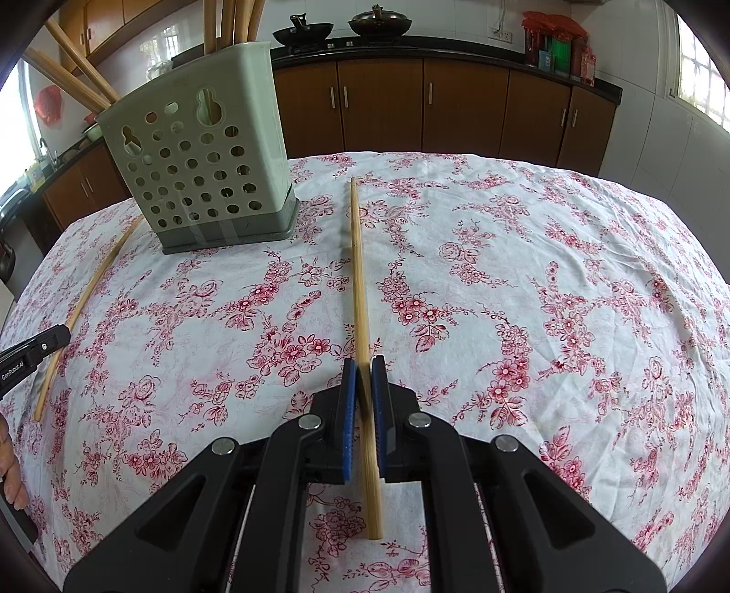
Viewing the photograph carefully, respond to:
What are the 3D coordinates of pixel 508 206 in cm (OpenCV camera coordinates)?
(13.0, -8.1, 22.2)

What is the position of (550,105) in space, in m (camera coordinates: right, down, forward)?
(0.924, -0.951, 0.929)

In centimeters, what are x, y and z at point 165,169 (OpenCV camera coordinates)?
(-13.8, -8.8, 14.5)

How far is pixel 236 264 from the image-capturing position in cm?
18.6

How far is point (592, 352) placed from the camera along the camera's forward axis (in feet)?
0.403

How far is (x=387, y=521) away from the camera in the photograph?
0.085 metres

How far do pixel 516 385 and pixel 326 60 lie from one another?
4.355ft

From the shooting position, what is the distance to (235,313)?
15.7 centimetres

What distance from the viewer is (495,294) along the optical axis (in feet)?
0.516

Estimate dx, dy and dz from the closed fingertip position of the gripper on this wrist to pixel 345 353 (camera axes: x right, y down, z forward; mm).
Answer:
(-11, -8, 8)

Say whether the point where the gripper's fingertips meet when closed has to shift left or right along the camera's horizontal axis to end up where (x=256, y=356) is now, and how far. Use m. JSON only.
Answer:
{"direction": "left", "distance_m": 0.058}

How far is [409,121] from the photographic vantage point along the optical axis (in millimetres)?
1113

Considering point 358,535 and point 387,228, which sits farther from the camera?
point 387,228

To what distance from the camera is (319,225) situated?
209 mm

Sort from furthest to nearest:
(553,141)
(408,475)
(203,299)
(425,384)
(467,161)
(553,141), (467,161), (203,299), (425,384), (408,475)

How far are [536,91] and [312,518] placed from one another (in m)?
1.590

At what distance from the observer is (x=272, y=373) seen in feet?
0.430

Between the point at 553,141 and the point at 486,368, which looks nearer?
the point at 486,368

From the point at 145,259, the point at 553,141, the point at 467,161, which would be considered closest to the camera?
the point at 145,259

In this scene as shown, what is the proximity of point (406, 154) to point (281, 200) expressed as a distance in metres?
0.176

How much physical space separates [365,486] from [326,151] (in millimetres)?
1401

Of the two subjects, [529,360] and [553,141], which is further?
[553,141]

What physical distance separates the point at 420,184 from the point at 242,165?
16.2 cm

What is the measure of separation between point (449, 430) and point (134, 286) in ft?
0.817

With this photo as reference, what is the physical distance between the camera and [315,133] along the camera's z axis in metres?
1.165

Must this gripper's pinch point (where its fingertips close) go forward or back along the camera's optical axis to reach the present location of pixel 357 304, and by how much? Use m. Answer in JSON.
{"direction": "forward", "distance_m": 0.020}

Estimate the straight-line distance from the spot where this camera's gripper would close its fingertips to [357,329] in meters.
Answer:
0.023
